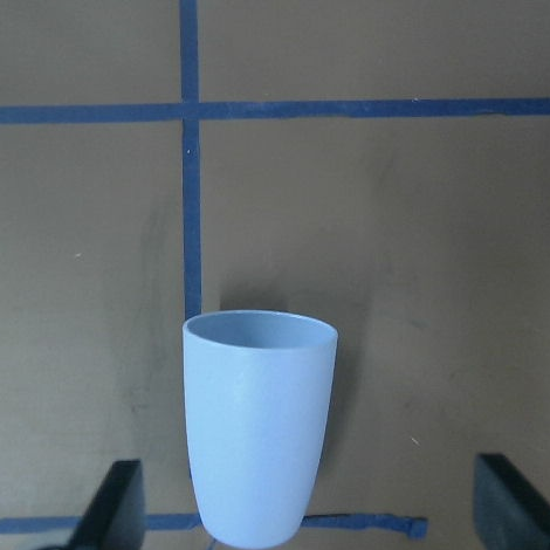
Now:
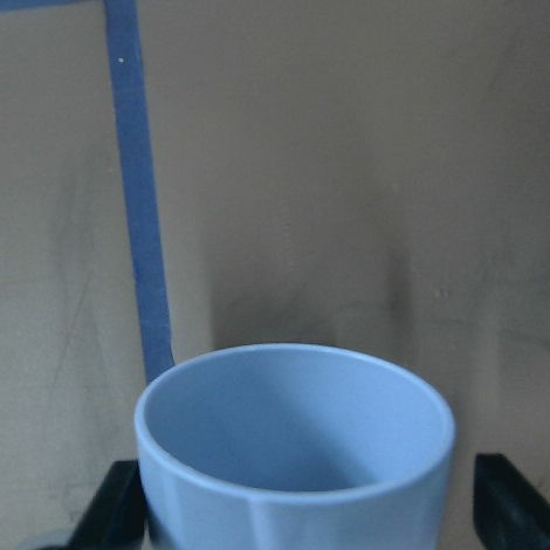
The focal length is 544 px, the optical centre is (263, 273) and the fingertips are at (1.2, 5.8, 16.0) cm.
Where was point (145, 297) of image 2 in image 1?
[189, 280]
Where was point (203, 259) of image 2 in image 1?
[222, 261]
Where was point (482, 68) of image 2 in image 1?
[377, 169]
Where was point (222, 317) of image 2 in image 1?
[230, 295]
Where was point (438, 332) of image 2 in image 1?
[348, 309]
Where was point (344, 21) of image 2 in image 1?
[307, 143]
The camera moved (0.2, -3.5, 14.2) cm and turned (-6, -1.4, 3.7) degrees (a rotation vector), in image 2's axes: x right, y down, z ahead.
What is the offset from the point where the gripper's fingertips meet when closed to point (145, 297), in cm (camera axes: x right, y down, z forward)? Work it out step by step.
Match in image 1: (189, 280)
Lens distortion: small
Corrected for the turn = (189, 280) rotated by (6, 1.4, -3.7) degrees = (201, 227)
Shift in y = 227 - 297 = -70 px
Pixels from centre = 227 - 273 = -46 px
Depth = (focal length * move down - pixels from centre * move ahead) / shift = (544 * (-3.5) - (-46) * 14.2) / (-70) = (-1904 - (-653.2)) / (-70) = -1250.8 / (-70) = 17.9 cm
Right of the camera = (x - centre x) * depth / focal length = (145 - 263) * 17.9 / 544 = -3.9 cm
Down from the camera = (y - centre y) * depth / focal length = (297 - 273) * 17.9 / 544 = 0.8 cm
Offset = (right, down, depth) - fingertips = (-3.9, 0.8, 17.9) - (1.2, 5.8, 16.0) = (-5.1, -5.0, 1.9) cm
Between the fingers? no
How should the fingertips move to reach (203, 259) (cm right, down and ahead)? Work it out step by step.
Match in image 1: (222, 261)
Lens distortion: small
Corrected for the turn = (222, 261) rotated by (6, 1.4, -3.7) degrees = (233, 206)
Shift in y = 206 - 259 = -53 px
Pixels from centre = 206 - 273 = -67 px
Depth = (focal length * move down - pixels from centre * move ahead) / shift = (544 * (-3.5) - (-67) * 14.2) / (-53) = (-1904 - (-951.4)) / (-53) = -952.6 / (-53) = 18.0 cm
Right of the camera = (x - centre x) * depth / focal length = (203 - 263) * 18.0 / 544 = -2.0 cm
Down from the camera = (y - centre y) * depth / focal length = (259 - 273) * 18.0 / 544 = -0.5 cm
Offset = (right, down, depth) - fingertips = (-2.0, -0.5, 18.0) - (1.2, 5.8, 16.0) = (-3.2, -6.3, 2.0) cm
Between the fingers? no
